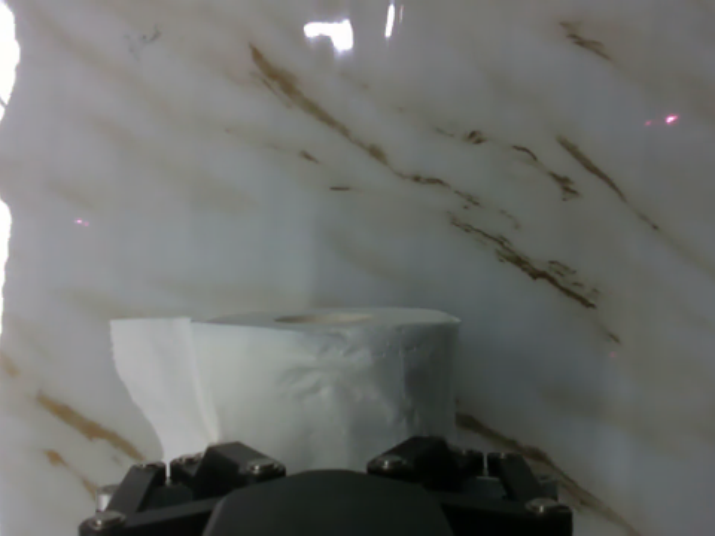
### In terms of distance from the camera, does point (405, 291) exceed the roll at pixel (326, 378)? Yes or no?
Yes

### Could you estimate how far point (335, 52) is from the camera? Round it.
0.36 metres

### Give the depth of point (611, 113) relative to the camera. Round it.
0.36 metres

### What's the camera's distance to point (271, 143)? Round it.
0.36 metres

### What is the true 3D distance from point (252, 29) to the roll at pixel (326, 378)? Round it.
0.24 metres

